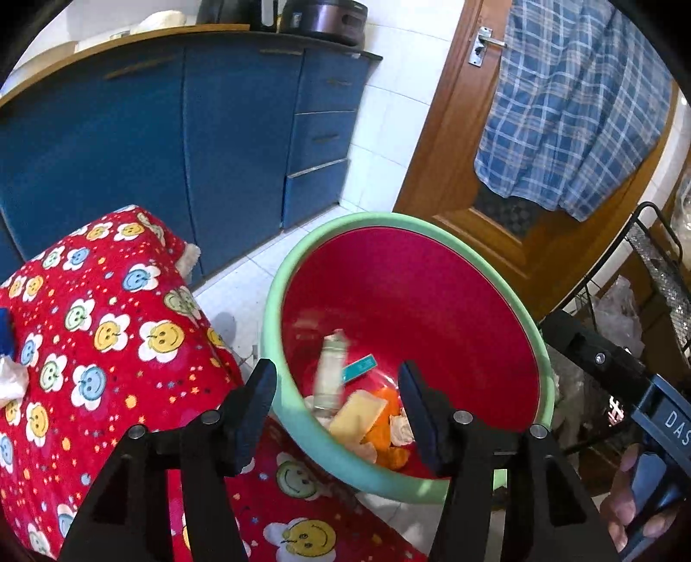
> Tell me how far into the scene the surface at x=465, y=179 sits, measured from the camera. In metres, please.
0.861m
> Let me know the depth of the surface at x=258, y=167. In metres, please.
0.736m
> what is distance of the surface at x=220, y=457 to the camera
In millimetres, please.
61mm
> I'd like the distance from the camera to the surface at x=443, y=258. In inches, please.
10.6in
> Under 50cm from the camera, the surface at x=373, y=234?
yes
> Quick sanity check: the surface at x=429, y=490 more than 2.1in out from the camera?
yes
